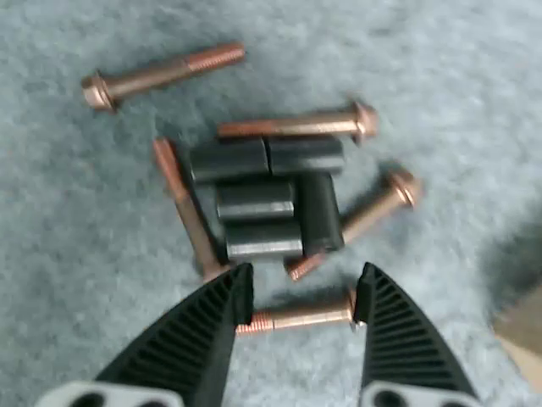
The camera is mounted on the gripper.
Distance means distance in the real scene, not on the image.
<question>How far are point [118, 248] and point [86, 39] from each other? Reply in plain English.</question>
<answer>The direct distance between point [118, 248] and point [86, 39] works out to 0.098 m.</answer>
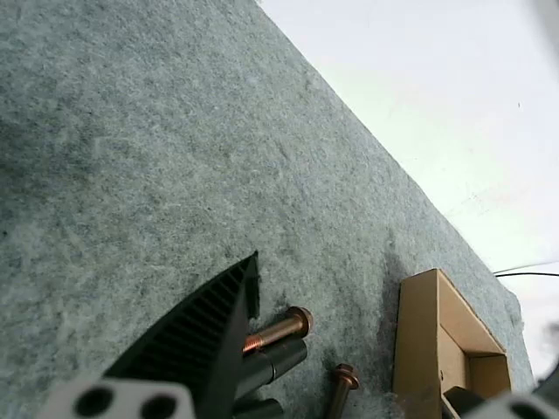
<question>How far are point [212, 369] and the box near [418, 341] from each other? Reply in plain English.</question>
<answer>The direct distance between point [212, 369] and the box near [418, 341] works out to 0.283 m.</answer>
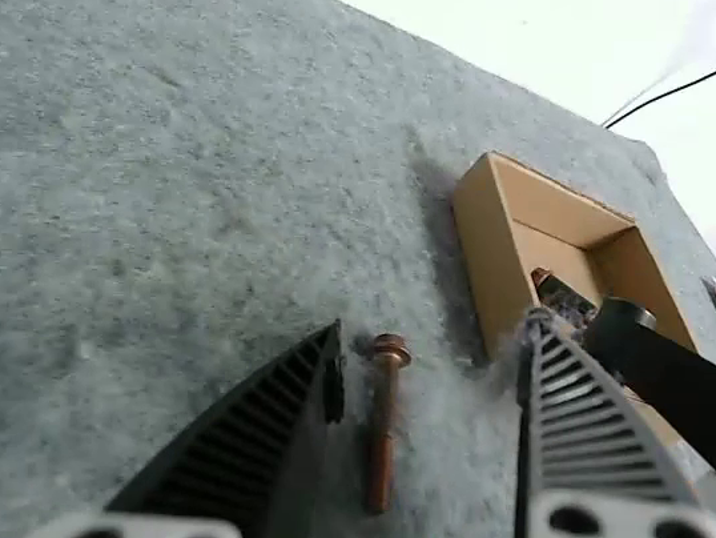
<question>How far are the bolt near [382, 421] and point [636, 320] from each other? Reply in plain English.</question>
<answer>The direct distance between the bolt near [382, 421] and point [636, 320] works out to 0.105 m.</answer>
